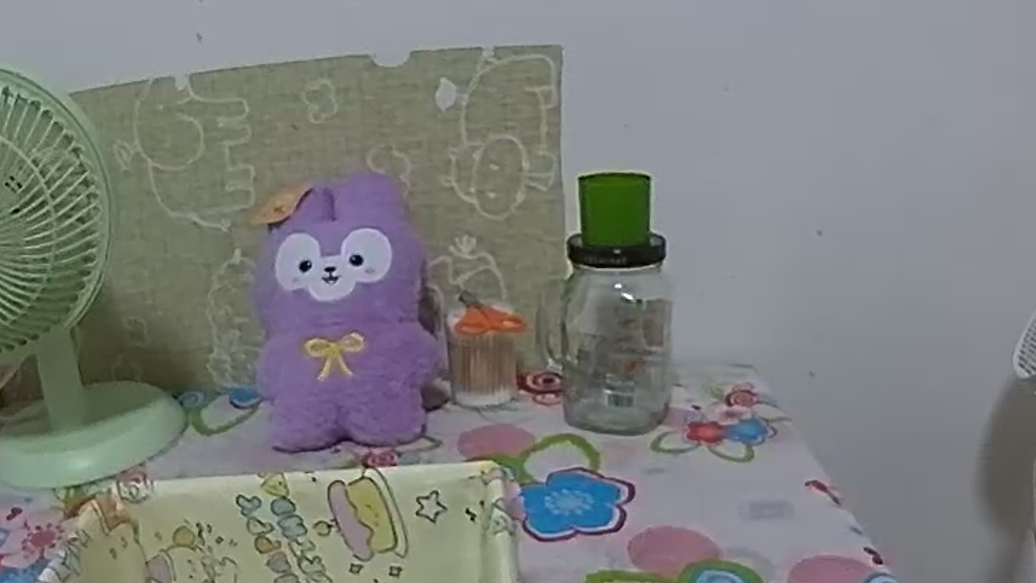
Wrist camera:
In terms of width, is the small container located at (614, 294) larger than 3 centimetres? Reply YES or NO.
YES

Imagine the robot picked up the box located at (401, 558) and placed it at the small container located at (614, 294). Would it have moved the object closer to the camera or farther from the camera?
Farther

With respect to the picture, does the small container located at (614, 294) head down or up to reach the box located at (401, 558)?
Down

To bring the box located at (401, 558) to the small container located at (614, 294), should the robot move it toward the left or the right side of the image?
Right

